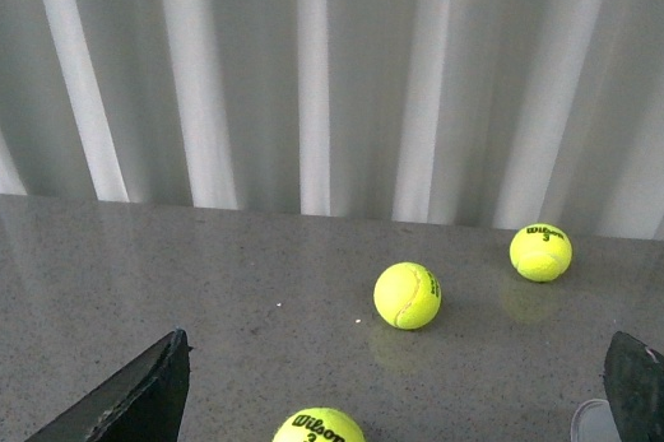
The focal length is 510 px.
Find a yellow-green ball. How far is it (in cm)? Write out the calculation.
Position in the image: (541, 245)
Endpoints: (510, 252), (571, 252)
Apparent span = 571 - 510 = 61 px
Physical span ≈ 6.8 cm
Distance = focal length × physical span / apparent span = 510 × 6.8 / 61 = 56.9 cm
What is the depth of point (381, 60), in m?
0.617
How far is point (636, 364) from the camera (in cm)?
9.0
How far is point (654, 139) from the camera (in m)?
0.644
